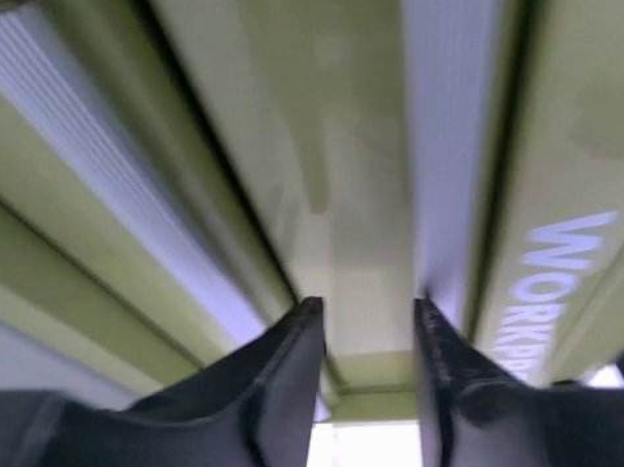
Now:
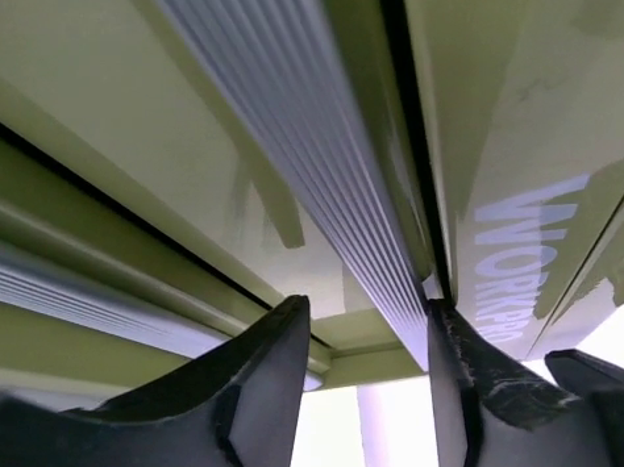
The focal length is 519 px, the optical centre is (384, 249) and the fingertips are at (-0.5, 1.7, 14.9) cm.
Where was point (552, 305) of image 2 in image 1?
[557, 343]
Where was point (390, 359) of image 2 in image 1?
[393, 402]
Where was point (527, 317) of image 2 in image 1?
[536, 355]
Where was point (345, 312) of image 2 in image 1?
[356, 353]
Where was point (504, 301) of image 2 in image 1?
[523, 332]
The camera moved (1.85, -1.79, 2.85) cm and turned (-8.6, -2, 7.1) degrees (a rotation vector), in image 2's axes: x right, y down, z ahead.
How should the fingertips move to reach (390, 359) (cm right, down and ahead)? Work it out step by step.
Same point in image 1: (393, 402)
Lens distortion: small
With the camera's turn undone = (393, 402) rotated by (8.6, 2, -7.1) degrees = (424, 317)
Shift in y = 317 − 359 = -42 px
Pixels from centre = 317 − 249 = 68 px
Depth = (focal length × move down − pixels from centre × move ahead) / shift = (519 × (-1.79) − 68 × 2.85) / (-42) = (-929.01 − 193.8) / (-42) = -1122.81 / (-42) = 26.7 cm
Right of the camera = (x − centre x) × depth / focal length = (390 − 384) × 26.7 / 519 = 0.3 cm
Down from the camera = (y − centre y) × depth / focal length = (359 − 249) × 26.7 / 519 = 5.7 cm
Offset = (right, down, depth) − fingertips = (0.3, 5.7, 26.7) − (-0.5, 1.7, 14.9) = (0.8, 4.0, 11.8) cm
If I closed now, would that point be between the fingertips? no
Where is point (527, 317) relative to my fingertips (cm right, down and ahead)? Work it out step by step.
Same point in image 1: (536, 355)
Lens distortion: small
With the camera's turn undone = (536, 355) rotated by (8.6, 2, -7.1) degrees = (560, 256)
Shift in y = 256 − 317 = -61 px
Pixels from centre = 256 − 249 = 7 px
Depth = (focal length × move down − pixels from centre × move ahead) / shift = (519 × (-1.79) − 7 × 2.85) / (-61) = (-929.01 − 19.95) / (-61) = -948.96 / (-61) = 15.6 cm
Right of the camera = (x − centre x) × depth / focal length = (527 − 384) × 15.6 / 519 = 4.3 cm
Down from the camera = (y − centre y) × depth / focal length = (317 − 249) × 15.6 / 519 = 2.0 cm
Offset = (right, down, depth) − fingertips = (4.3, 2.0, 15.6) − (-0.5, 1.7, 14.9) = (4.8, 0.3, 0.7) cm
If I closed now, would that point be between the fingertips? maybe
